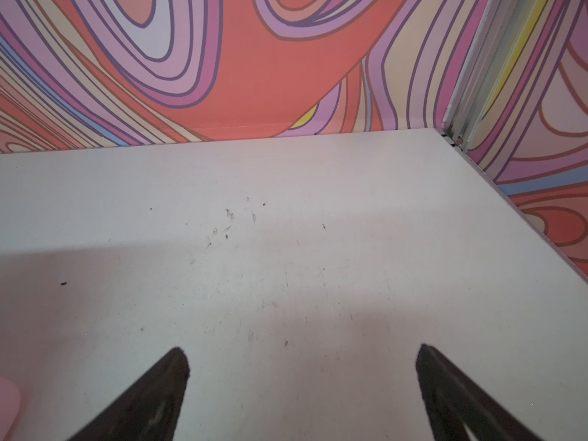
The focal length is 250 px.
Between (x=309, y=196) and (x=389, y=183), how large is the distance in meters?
0.10

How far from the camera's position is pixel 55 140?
0.40m

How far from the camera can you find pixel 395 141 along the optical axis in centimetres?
36.1

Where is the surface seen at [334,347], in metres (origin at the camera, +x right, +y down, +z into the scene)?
(0.028, 0.083, 0.172)

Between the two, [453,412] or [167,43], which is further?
[167,43]

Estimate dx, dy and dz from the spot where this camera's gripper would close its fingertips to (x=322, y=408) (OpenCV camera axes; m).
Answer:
(0.017, 0.056, 0.054)

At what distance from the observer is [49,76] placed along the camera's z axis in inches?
13.65

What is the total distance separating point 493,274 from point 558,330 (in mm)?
49

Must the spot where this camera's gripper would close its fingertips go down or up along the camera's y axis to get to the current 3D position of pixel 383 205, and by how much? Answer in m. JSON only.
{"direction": "up", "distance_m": 0.065}

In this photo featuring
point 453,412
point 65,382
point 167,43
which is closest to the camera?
point 453,412

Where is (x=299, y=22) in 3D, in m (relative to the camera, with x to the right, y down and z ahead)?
(0.007, -0.243, 0.323)

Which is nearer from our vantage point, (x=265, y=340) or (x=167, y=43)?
(x=265, y=340)

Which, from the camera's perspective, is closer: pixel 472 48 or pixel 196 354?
pixel 196 354

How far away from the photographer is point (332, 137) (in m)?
0.37

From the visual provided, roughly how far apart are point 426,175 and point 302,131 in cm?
20.6

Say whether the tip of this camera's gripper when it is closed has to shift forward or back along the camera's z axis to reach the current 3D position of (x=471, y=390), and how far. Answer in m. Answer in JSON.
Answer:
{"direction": "back", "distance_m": 0.027}

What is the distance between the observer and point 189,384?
160 mm

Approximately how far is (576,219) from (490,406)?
326 millimetres

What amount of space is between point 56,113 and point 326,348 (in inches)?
19.34

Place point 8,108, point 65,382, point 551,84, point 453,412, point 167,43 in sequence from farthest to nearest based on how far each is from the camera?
point 8,108
point 167,43
point 551,84
point 65,382
point 453,412

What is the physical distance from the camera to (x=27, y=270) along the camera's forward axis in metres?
0.23

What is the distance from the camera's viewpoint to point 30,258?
9.27 inches

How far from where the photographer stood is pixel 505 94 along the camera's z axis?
336mm

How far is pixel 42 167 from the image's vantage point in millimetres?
342

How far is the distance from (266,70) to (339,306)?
1.052 ft

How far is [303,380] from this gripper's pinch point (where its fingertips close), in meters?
0.08

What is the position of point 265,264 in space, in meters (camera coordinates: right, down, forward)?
(-0.025, 0.037, 0.221)
